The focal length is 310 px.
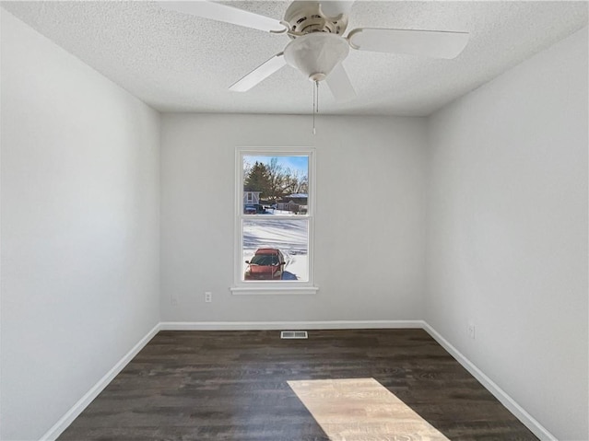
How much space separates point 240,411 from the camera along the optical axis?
7.05 ft

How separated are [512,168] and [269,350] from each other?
255 cm

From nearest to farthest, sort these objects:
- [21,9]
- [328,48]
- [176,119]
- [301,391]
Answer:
[328,48], [21,9], [301,391], [176,119]

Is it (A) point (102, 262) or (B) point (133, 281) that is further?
(B) point (133, 281)

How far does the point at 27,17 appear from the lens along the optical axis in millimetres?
1635

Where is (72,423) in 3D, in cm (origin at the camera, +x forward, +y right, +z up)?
(203, -145, -133)

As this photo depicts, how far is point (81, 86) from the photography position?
2.14 m

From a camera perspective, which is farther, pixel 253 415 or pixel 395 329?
pixel 395 329

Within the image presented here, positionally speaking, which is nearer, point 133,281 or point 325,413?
point 325,413

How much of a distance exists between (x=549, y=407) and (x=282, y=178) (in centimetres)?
287

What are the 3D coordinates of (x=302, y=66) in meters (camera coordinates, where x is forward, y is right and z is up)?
(1.32, 0.04, 0.65)

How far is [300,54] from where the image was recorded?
126cm

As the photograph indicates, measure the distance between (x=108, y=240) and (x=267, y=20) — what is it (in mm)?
2090

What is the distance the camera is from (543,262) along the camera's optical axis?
6.30 ft

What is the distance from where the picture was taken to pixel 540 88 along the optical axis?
6.40ft

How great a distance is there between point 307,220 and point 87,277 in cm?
216

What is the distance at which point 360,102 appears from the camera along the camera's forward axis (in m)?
3.01

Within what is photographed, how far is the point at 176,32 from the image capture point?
1.76 meters

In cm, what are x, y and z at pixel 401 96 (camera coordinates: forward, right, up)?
(283, 97, 113)

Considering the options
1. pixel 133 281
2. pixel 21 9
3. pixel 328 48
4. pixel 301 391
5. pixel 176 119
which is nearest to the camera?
pixel 328 48

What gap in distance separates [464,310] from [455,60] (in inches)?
81.1

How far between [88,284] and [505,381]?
3085 millimetres

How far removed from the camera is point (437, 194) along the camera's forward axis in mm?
3291
